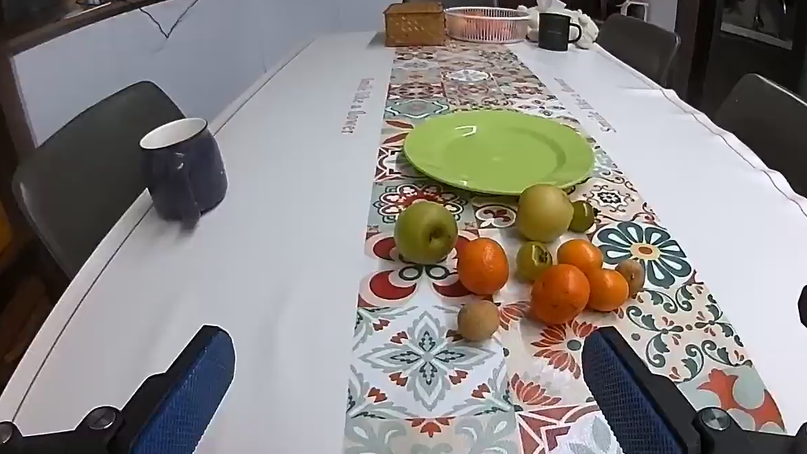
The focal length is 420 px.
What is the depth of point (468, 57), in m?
0.92
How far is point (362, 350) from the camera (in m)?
0.27
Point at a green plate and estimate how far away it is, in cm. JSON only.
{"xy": [495, 153], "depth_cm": 48.6}
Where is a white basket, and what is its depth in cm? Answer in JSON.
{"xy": [468, 23], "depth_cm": 106.6}
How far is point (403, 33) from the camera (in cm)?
103.0
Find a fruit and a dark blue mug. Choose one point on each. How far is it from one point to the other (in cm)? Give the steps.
Fruit: at (426, 230), depth ~ 31.2 cm
Dark blue mug: at (181, 159), depth ~ 36.3 cm
Offset in the image plane ~ 23.9 cm
Depth offset = 36.3 - 31.2 = 5.1 cm
Straight-line distance = sqrt(offset in the image plane**2 + depth offset**2) = sqrt(23.9**2 + 5.1**2) = 24.4 cm
